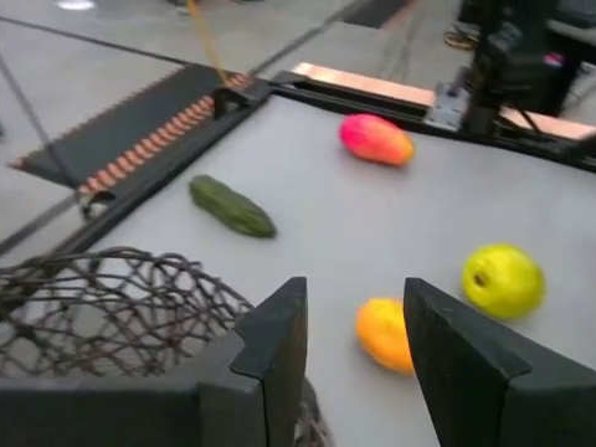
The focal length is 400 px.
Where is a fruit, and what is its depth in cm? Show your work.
Location: (503, 275)
Opposite edges: (474, 253), (531, 310)
Size in pixels = √((531 - 474)² + (310 - 253)²) = 81 px
Real size ≈ 7.2 cm
Depth = focal length · real size / size in pixels = 400 · 7.2 / 81 = 35.6 cm
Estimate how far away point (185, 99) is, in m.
2.49
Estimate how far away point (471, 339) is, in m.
0.07
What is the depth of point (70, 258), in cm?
28.8
